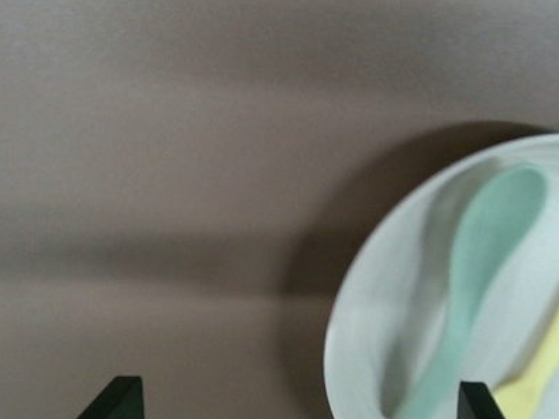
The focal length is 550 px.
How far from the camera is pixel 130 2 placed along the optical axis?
0.676ft

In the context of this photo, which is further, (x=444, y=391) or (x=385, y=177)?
(x=444, y=391)

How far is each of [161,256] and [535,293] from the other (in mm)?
184

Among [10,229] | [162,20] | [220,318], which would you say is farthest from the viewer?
[220,318]

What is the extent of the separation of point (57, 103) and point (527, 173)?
191 mm

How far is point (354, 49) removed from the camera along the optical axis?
0.219m

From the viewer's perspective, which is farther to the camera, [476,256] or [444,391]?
[444,391]

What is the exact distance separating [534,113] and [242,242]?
14.4 cm

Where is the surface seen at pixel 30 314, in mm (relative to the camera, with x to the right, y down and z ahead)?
(-106, 45, 244)

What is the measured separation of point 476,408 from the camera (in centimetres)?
13.0

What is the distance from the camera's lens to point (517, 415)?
0.934 ft

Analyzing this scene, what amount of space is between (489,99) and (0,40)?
195 mm

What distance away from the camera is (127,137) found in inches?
8.77

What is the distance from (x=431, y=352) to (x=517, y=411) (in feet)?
0.217

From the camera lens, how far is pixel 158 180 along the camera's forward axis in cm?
23.0

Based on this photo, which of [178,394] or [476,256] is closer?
[476,256]

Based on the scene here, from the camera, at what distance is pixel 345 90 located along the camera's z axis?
22.5 centimetres

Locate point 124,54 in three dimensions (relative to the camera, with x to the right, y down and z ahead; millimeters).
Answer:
(-58, -59, 212)

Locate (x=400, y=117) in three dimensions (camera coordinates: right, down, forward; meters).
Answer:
(0.052, -0.040, 0.231)

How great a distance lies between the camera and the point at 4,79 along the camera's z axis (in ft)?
0.693

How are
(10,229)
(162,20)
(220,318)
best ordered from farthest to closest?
(220,318) > (10,229) > (162,20)

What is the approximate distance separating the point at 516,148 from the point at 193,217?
13.8 centimetres

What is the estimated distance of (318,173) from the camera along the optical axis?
23.6 cm
